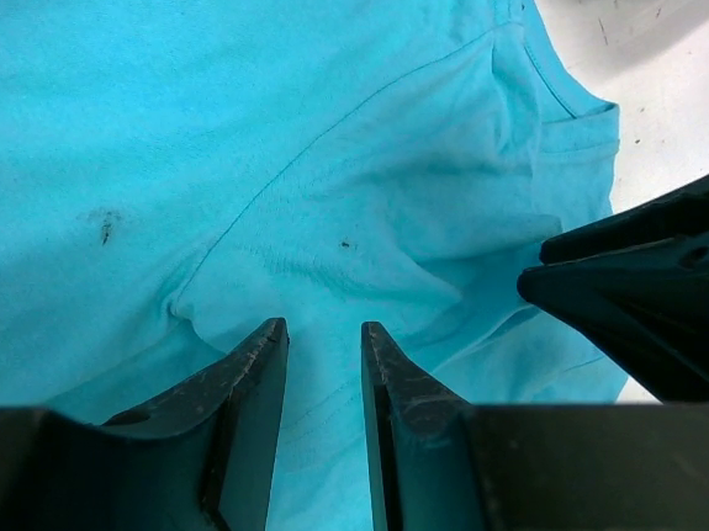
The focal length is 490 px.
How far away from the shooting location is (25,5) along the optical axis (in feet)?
0.467

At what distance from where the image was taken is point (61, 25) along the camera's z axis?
0.147 meters

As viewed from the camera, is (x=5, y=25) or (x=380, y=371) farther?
(x=5, y=25)

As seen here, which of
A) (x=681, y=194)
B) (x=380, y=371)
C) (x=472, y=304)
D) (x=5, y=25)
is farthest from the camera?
(x=472, y=304)

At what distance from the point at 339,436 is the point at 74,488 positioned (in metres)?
0.157

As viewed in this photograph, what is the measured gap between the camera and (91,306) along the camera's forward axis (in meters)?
0.146

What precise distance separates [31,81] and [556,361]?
0.833 feet

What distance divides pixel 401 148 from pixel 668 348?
12.2 centimetres

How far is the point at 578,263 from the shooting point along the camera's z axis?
0.178 meters

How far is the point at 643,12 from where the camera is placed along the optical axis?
31.2 centimetres

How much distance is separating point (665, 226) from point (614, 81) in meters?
0.162

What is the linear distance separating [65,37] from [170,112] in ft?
0.120

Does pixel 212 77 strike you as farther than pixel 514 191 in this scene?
No

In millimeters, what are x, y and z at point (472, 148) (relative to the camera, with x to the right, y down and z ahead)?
(54, -54, 225)

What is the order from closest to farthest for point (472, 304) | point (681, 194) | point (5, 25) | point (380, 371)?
point (380, 371) < point (5, 25) < point (681, 194) < point (472, 304)

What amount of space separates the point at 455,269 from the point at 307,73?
10.4cm

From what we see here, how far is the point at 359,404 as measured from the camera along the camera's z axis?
19.2cm

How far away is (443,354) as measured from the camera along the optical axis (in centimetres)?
21.0

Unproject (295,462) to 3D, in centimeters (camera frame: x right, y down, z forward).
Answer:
(-2.2, 7.4, 17.9)

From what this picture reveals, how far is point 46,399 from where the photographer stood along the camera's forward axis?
13.9 centimetres

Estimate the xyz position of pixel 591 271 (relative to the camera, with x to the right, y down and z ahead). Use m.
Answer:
(0.083, 0.002, 0.171)

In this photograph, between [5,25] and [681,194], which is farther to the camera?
[681,194]

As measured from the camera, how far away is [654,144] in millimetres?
313
